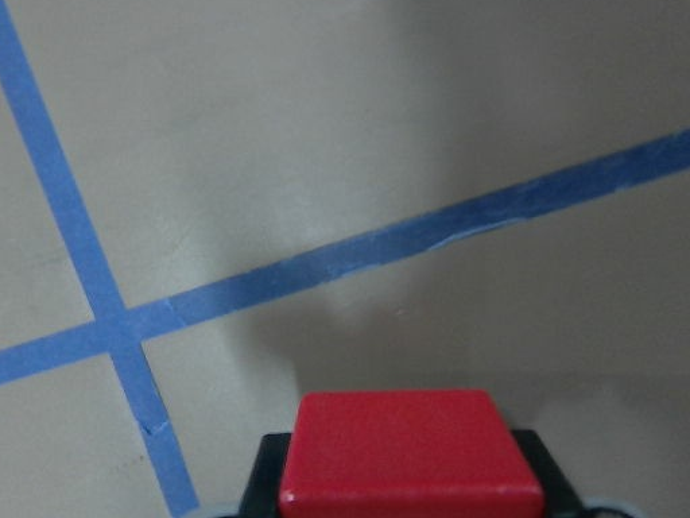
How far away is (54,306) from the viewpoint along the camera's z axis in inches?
7.92

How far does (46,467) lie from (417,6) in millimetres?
190

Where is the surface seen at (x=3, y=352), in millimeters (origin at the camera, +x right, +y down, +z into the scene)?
(-112, 31, 205)

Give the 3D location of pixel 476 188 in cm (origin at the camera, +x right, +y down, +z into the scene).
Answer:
(3.9, -2.1, 18.3)

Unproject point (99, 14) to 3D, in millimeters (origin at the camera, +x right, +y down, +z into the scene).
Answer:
(-74, -74, 186)

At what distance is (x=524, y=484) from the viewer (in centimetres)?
12.0

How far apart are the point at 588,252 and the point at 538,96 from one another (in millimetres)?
48

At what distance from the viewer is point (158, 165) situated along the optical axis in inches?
7.52

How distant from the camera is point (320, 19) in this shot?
0.593ft

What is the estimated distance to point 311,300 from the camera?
0.633 ft

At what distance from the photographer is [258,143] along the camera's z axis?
188 mm

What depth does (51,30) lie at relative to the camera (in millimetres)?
188

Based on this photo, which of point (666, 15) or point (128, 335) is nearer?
point (666, 15)

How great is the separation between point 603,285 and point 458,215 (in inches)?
1.86

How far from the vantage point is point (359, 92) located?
0.18m

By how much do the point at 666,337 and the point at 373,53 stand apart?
12.1cm

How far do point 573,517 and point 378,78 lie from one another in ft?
0.41

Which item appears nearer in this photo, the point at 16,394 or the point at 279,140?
the point at 279,140

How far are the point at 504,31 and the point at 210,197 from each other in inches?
3.92

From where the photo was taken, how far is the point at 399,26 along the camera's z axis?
7.05 inches
